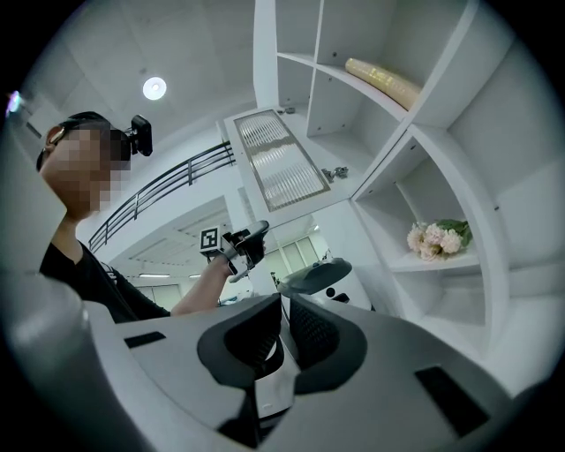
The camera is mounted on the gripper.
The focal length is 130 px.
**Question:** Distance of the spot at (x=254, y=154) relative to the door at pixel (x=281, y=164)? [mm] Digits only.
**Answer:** 124

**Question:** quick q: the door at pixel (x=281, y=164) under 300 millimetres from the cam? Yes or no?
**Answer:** No

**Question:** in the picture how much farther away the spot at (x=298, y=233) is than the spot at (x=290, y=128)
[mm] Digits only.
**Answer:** 4433

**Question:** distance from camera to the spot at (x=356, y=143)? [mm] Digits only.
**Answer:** 486

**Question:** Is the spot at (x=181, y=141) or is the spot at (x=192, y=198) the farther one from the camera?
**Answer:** spot at (x=181, y=141)

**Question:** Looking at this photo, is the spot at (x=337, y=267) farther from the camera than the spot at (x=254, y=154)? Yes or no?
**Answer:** Yes

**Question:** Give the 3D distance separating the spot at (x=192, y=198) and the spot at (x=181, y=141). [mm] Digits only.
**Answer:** 2638

